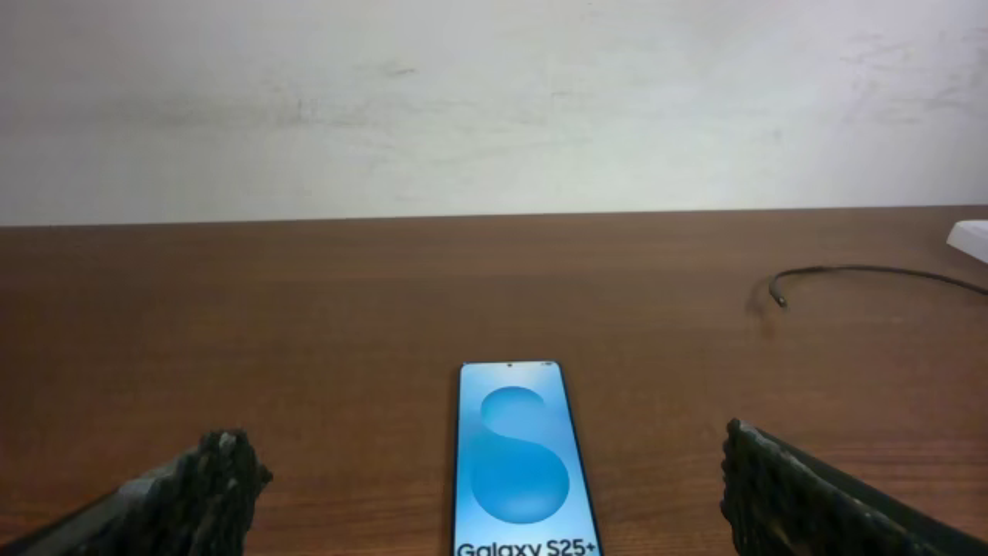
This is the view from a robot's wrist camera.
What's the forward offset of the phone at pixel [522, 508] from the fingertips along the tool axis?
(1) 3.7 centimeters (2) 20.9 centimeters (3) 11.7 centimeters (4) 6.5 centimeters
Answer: 3
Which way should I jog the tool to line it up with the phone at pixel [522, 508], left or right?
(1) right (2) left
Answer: 1
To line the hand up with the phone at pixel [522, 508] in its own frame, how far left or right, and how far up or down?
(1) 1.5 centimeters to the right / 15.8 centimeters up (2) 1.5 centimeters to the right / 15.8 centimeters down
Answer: 2
